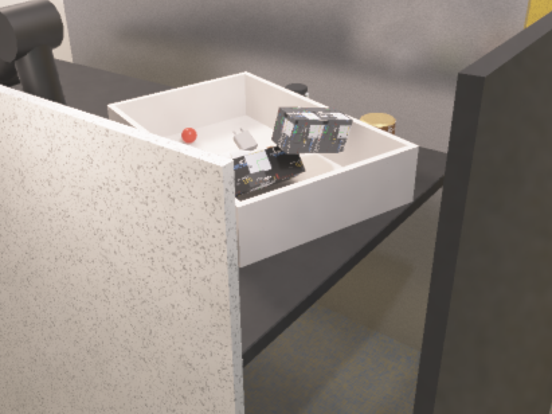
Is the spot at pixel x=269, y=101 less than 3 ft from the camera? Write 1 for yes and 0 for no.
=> 0
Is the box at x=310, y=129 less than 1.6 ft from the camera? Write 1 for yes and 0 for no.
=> 0
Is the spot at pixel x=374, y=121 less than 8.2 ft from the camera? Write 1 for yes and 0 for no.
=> 1
